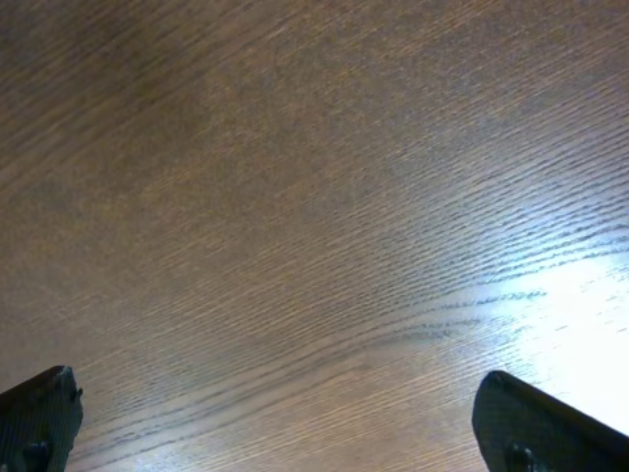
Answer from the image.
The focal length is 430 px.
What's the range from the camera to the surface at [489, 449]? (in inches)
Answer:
3.7 inches.
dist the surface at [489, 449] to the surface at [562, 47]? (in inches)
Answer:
6.9 inches.
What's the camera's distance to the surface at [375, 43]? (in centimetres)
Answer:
18.9 centimetres.
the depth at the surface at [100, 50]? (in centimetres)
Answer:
18.8 centimetres.
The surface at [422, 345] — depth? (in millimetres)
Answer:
232 millimetres.
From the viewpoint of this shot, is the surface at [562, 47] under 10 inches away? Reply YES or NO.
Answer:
YES.
